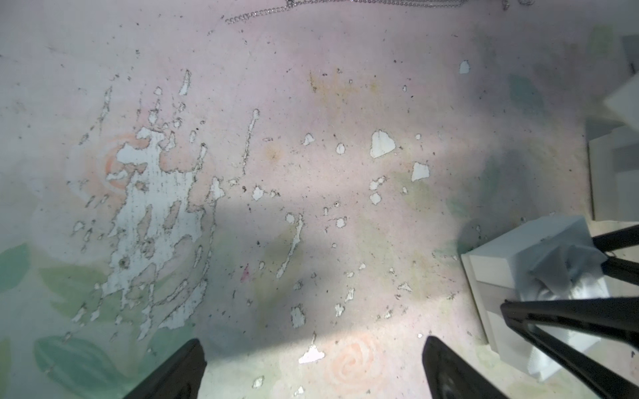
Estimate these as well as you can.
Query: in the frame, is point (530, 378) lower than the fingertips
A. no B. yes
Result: B
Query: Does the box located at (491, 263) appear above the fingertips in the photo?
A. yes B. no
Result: A
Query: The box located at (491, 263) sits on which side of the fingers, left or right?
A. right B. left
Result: A
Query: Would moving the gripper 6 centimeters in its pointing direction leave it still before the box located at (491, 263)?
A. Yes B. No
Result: B
